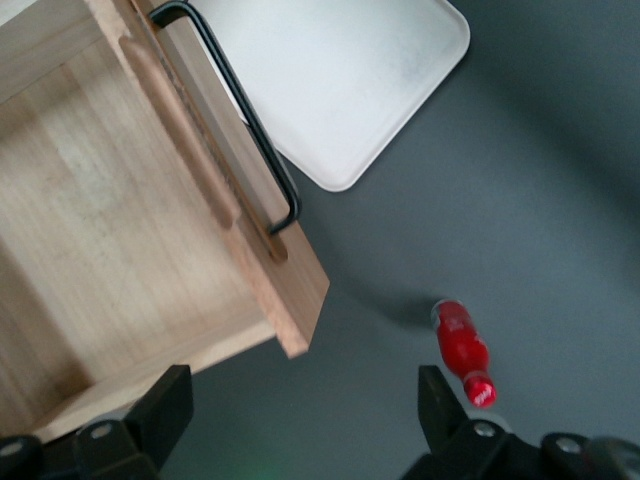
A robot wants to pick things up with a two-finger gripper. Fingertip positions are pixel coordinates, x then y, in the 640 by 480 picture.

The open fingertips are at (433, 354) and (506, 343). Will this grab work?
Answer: No

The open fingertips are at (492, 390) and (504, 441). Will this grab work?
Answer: No

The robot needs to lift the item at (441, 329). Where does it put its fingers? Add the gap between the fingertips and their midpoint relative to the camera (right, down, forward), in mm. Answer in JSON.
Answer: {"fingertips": [[450, 387], [499, 368]], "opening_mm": 54, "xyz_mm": [156, 143, 398]}

